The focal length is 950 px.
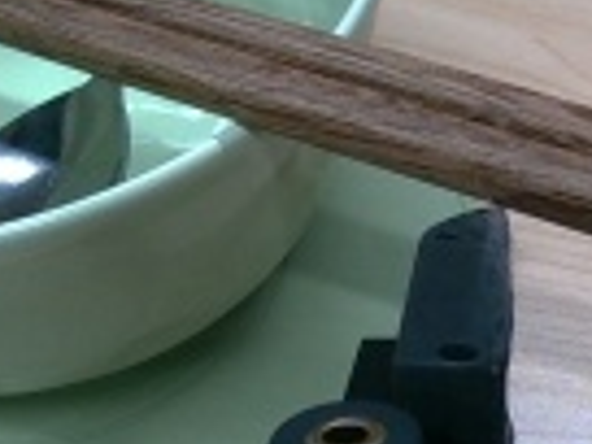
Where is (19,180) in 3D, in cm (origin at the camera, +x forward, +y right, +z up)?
(16.4, -4.2, 0.6)

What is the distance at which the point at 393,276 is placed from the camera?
18.0 cm

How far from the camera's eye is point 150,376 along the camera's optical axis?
17.0 centimetres

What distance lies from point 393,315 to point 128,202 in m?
0.076

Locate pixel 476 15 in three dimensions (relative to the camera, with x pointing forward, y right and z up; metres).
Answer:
(0.234, 0.045, 0.052)

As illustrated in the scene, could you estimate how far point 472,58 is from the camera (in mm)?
224

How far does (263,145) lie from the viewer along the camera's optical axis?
98mm

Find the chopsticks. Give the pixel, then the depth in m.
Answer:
(128, 32), 0.103 m

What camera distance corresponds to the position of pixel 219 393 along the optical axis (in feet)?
0.547

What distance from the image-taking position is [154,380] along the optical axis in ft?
0.557

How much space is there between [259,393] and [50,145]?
5.3cm

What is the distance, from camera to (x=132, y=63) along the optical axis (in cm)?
10.2

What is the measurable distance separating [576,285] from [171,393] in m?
0.078

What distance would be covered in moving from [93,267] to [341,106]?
0.039m

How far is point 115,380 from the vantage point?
0.559 ft
